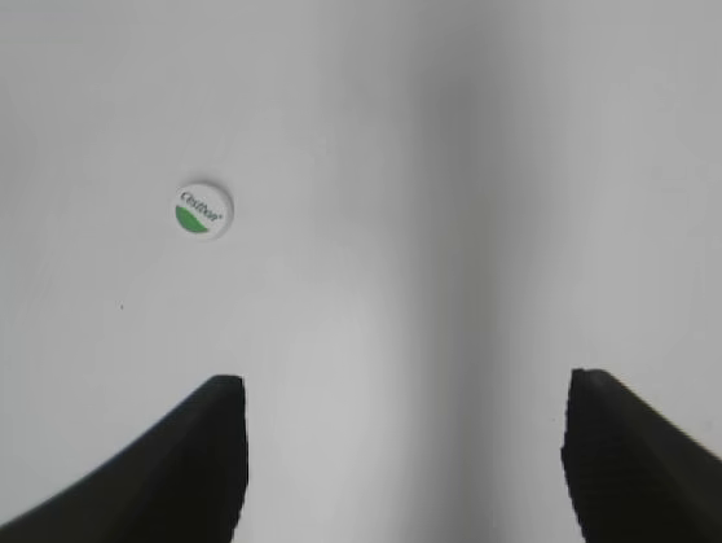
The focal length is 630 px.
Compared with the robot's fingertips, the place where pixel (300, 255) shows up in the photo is higher.
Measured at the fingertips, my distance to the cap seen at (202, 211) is 10 in.
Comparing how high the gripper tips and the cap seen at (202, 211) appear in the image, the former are lower.
